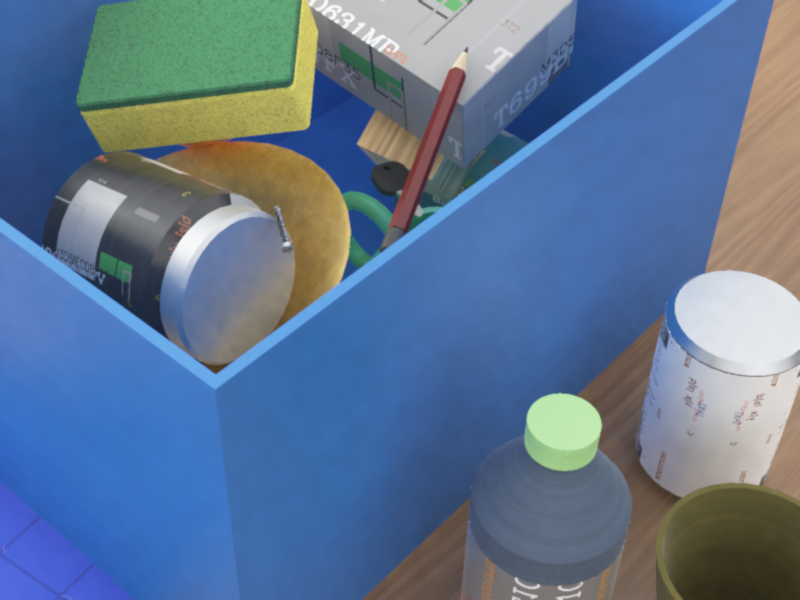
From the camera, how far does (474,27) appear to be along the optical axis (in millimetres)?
682

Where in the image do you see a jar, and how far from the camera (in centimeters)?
(174,253), 57.7 centimeters

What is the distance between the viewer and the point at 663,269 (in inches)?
29.68

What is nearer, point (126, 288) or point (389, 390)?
point (389, 390)

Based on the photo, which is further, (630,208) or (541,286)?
(630,208)

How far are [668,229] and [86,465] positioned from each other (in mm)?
348

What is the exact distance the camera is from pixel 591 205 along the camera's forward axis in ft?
2.052

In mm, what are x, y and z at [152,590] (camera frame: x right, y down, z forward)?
(-118, 139, 613)

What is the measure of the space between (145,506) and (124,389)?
0.077 meters

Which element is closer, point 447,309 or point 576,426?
point 576,426

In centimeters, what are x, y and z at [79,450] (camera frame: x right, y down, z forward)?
(-14.4, 6.8, 57.8)

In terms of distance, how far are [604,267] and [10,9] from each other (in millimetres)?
340

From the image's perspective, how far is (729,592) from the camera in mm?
639

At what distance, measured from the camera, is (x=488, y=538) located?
1.770ft

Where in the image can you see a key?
[392,180]

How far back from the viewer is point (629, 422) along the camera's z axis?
2.400 ft

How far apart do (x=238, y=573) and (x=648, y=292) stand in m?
0.331

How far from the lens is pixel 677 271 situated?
77.6 cm

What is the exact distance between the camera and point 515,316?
61.9 cm
